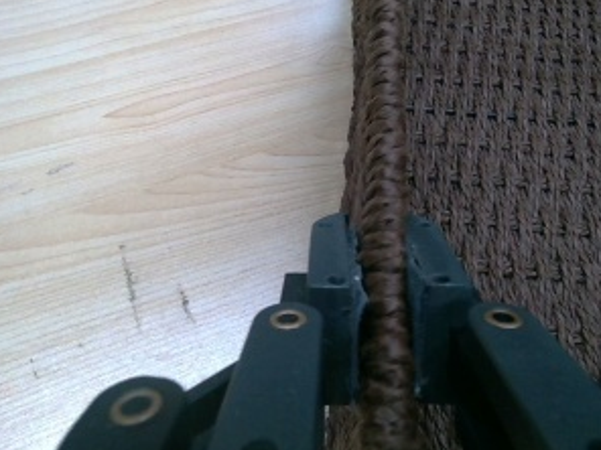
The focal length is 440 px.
### Depth reading at point (x=19, y=232) (metres)?
around 0.212 metres

### Between point (x=220, y=244) and point (x=135, y=23), which is at greater depth?
point (x=135, y=23)

### Not the pixel distance, the real one: how far is point (x=565, y=262) from point (x=401, y=230) (metres)?
around 0.141 metres

### From this vantage point, how far off is point (x=401, y=230) (metres)?
around 0.103 metres

### Depth of point (x=256, y=371) from the viewer (metres)?
around 0.062 metres

### please estimate depth for point (x=392, y=138)
Answer in metres.
around 0.129 metres

### How far back from the lens is point (x=565, y=262) (metres)?
around 0.199 metres

### Give me the direct distance from point (x=392, y=138) to point (x=220, y=244). Answer in metres.
around 0.111 metres

